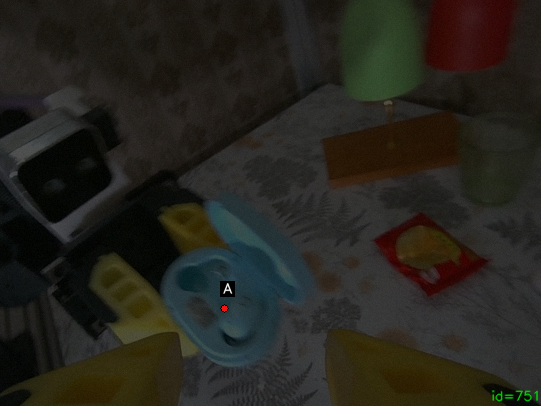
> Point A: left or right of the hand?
Left
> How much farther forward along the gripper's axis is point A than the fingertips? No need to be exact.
6 centimeters
